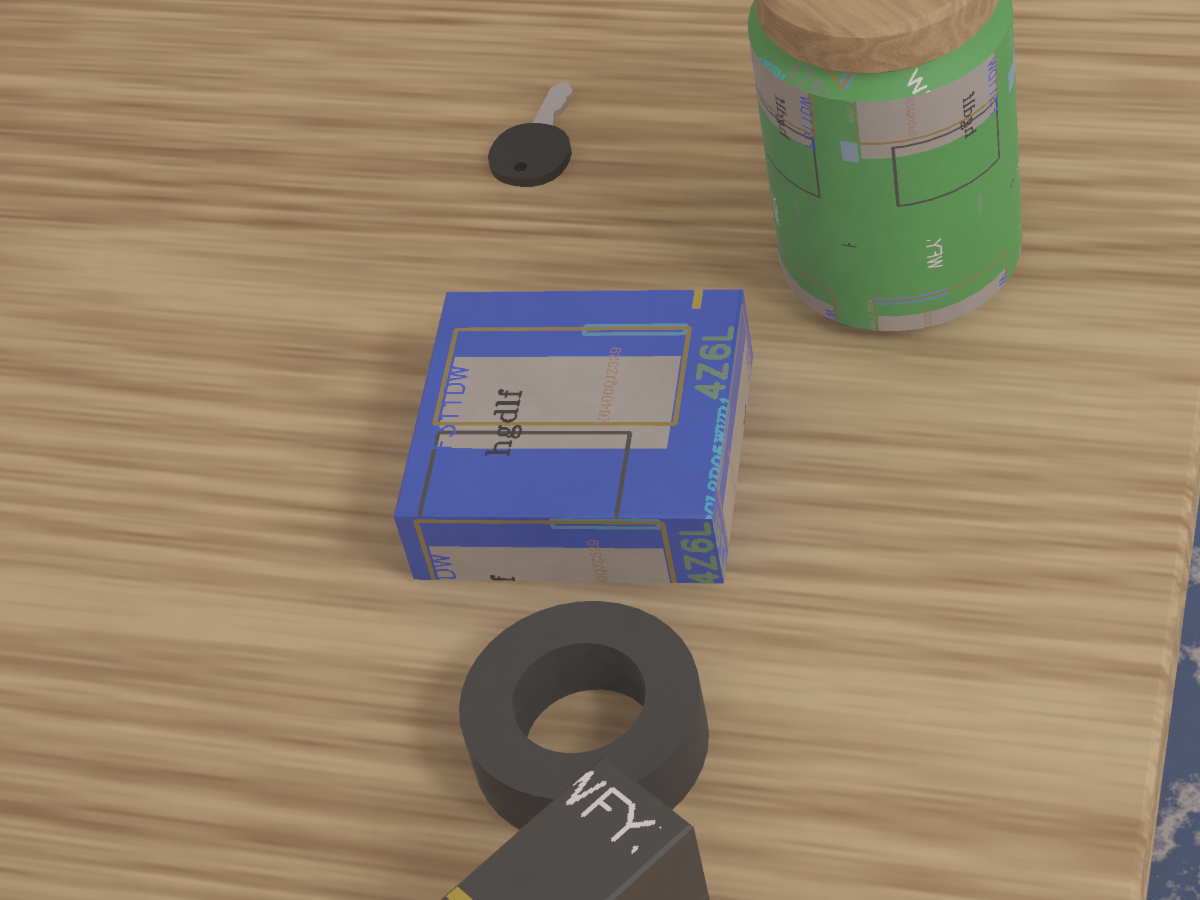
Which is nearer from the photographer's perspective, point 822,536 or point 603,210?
point 822,536

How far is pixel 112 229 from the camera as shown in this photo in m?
0.793

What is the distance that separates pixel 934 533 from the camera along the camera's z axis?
0.670m

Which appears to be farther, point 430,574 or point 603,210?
point 603,210

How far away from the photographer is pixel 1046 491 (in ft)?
2.211

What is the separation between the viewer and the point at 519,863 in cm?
54.2

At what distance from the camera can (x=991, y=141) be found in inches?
26.56

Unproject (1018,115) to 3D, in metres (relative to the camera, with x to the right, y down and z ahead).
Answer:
(0.121, -0.097, 0.767)

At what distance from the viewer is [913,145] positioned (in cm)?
66.1

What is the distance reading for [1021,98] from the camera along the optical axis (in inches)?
30.40

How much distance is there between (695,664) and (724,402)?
7.7cm

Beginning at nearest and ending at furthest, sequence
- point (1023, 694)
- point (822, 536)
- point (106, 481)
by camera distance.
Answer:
point (1023, 694), point (822, 536), point (106, 481)

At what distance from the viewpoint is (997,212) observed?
69.4 centimetres

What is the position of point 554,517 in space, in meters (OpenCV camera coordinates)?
(-0.011, 0.017, 0.658)

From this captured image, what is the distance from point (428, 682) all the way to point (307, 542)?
2.38 inches

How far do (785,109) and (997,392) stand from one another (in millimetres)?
96

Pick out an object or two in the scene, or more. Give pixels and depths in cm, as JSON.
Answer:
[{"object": "box", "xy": [578, 437], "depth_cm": 67.3}]

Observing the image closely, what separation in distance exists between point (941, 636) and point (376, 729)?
0.141m
